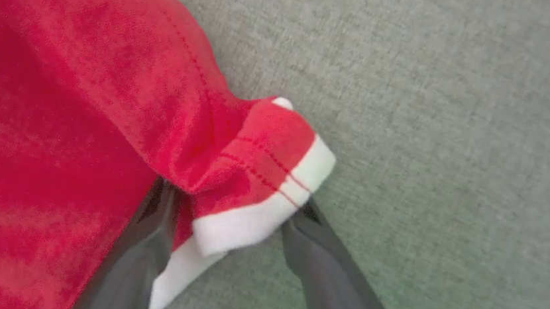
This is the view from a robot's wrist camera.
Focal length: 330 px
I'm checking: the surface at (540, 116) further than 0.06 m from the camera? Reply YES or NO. YES
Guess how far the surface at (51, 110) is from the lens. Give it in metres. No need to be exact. 0.09 m
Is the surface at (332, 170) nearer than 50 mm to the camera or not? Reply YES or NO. NO
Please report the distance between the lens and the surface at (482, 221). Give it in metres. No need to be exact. 0.11 m
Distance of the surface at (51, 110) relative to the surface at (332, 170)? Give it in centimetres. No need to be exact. 9 cm
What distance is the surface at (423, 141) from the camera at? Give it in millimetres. 110 mm
